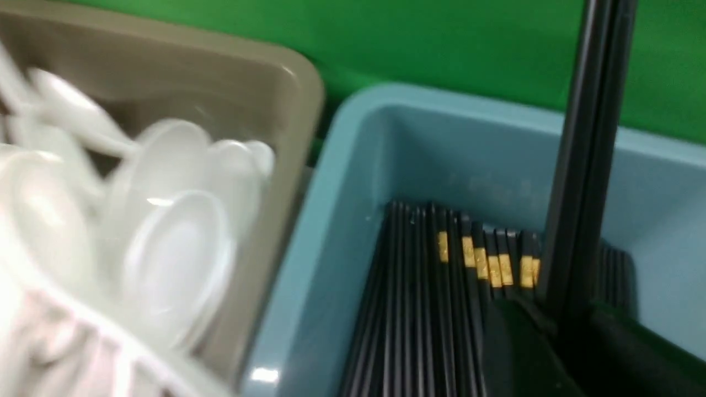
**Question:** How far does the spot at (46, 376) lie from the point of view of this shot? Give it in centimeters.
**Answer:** 20.8cm

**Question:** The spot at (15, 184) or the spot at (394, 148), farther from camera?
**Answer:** the spot at (394, 148)

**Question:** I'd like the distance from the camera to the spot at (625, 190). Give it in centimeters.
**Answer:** 28.9cm

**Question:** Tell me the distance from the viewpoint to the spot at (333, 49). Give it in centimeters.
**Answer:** 29.1cm

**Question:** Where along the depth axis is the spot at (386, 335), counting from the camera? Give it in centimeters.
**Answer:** 29.0cm

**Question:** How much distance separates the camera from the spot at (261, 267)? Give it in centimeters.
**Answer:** 22.9cm

